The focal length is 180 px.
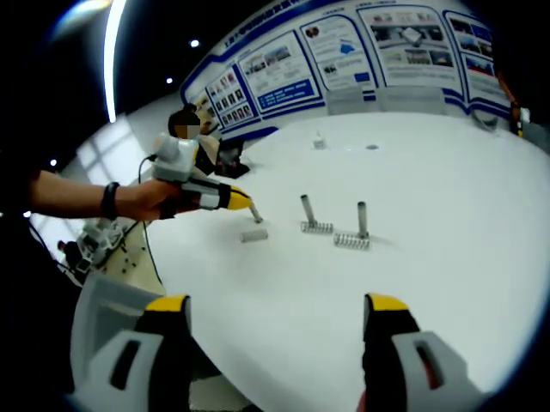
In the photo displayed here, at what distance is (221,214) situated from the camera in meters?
0.44

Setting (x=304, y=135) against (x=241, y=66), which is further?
(x=241, y=66)

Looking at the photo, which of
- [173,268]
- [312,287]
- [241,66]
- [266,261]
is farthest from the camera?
[241,66]

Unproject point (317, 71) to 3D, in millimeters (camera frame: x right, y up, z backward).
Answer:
(484, 1715, -1660)

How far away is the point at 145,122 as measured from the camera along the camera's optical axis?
3136 mm

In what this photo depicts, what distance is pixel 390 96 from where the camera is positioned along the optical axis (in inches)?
27.20

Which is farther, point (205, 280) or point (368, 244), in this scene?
point (205, 280)

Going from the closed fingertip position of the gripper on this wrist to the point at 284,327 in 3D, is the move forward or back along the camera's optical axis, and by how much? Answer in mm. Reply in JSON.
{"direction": "forward", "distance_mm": 48}

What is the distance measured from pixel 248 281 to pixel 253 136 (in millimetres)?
3282

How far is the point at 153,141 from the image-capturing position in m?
3.40

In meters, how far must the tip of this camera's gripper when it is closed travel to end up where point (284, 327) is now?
0.08

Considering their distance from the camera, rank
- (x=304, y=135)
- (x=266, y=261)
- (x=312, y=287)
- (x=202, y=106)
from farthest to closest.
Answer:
(x=202, y=106) > (x=304, y=135) > (x=266, y=261) > (x=312, y=287)

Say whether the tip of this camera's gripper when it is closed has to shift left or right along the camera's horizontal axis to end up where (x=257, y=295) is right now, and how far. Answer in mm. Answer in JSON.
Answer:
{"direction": "left", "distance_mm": 31}

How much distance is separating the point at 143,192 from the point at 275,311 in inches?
10.00

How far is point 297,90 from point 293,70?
297 millimetres

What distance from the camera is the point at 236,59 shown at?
81.17 inches

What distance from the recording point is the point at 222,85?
261.0cm

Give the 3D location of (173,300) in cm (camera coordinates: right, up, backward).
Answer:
(-6.8, -5.7, -9.3)

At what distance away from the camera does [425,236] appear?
18.5 centimetres

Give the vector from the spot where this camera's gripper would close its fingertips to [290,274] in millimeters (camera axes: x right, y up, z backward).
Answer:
(14, -21, -106)

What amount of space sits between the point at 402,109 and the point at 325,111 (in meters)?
1.54

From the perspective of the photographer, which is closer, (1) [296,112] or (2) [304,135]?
(2) [304,135]

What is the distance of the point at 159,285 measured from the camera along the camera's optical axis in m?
1.42

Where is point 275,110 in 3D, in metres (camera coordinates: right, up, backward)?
(-0.033, 1.575, -2.457)

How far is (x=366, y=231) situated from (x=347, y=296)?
0.10 metres

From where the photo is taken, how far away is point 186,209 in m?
0.29

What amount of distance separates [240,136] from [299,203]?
3.42 metres
